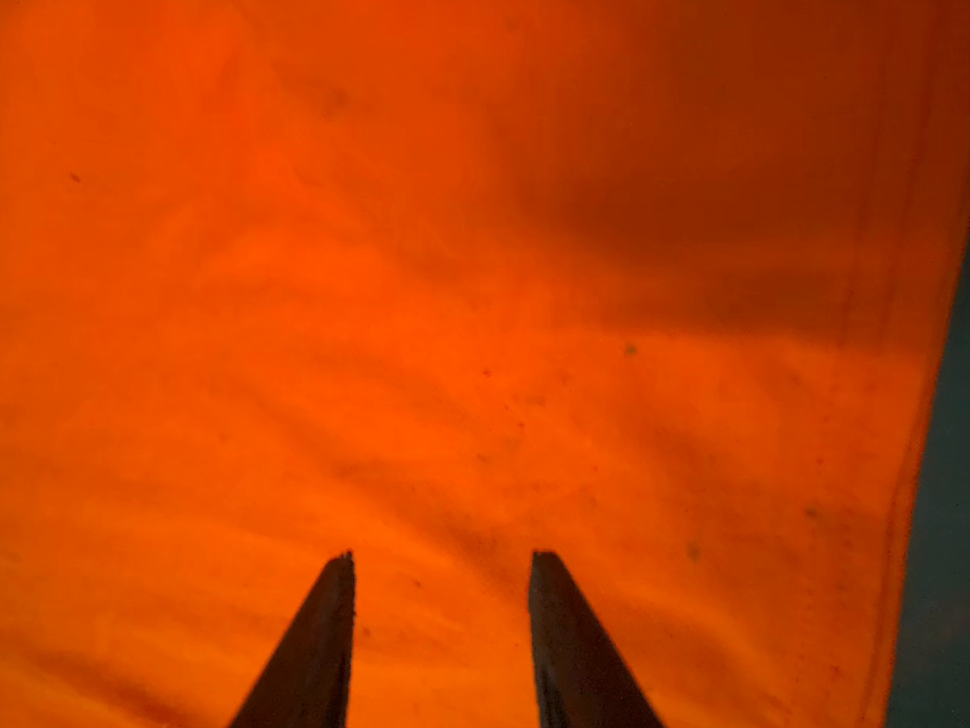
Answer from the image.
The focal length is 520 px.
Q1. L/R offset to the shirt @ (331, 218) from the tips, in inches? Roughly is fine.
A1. left 1 inch

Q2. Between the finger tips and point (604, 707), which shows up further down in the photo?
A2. point (604, 707)

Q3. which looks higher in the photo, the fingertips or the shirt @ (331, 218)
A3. the shirt @ (331, 218)

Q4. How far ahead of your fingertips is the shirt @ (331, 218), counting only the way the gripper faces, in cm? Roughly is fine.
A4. 7 centimeters

